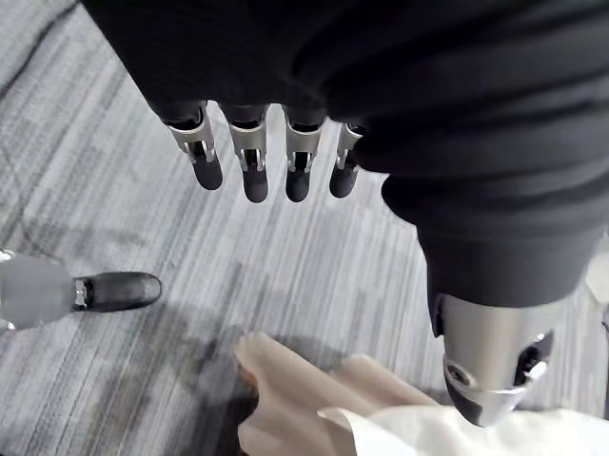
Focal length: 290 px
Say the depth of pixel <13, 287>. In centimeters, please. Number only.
27.4
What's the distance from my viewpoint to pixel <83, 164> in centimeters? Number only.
51.5
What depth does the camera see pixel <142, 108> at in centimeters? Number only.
56.5
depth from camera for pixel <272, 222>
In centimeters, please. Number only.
64.4
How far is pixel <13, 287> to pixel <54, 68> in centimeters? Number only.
46.2
